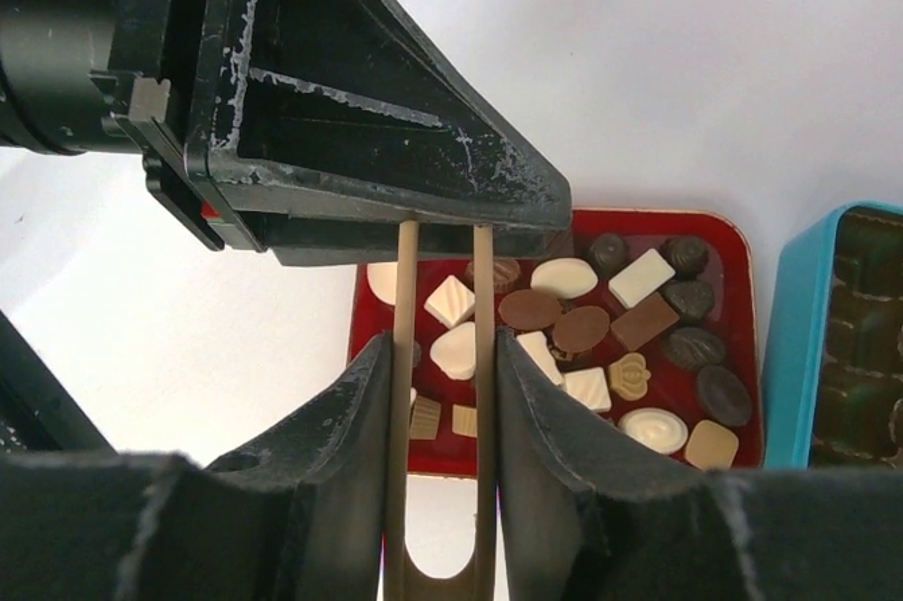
Input: Should someone push the chocolate located at 720,391 rightward, as the camera sees it, to bring it within the gripper's reach?
Output: No.
Input: A gripper heading camera-left to come level with the chocolate located at 720,391 halts here. Which error is this, overshot or stopped short?
Output: Overshot.
